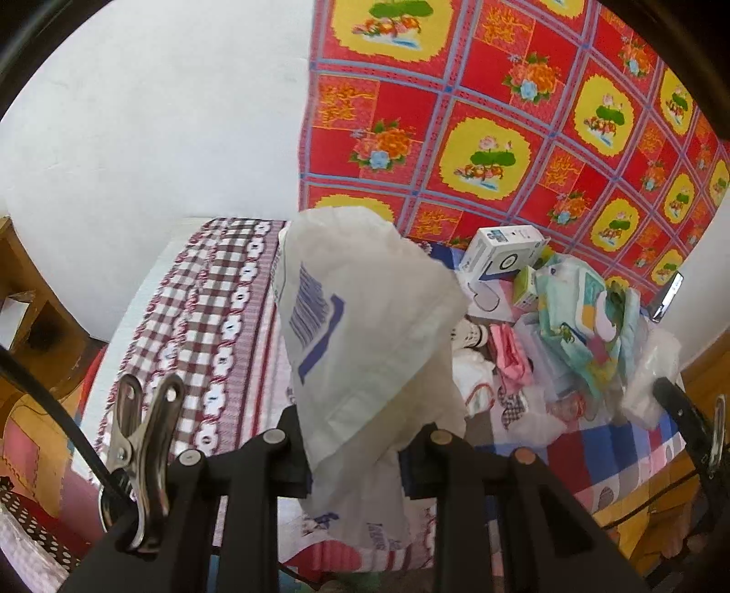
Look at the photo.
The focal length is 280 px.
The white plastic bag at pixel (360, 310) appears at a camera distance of 6.4 cm.
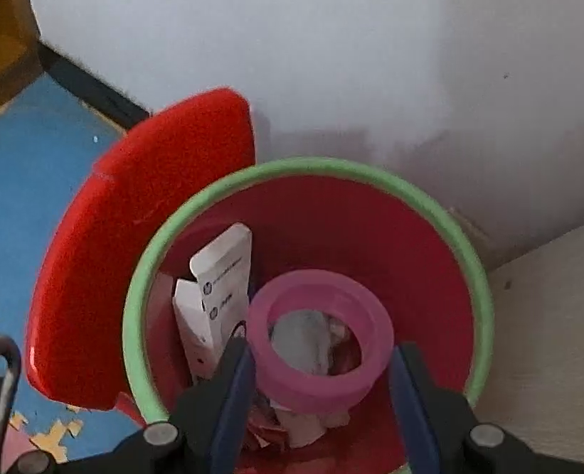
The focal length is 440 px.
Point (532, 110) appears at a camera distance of 33.3 cm.
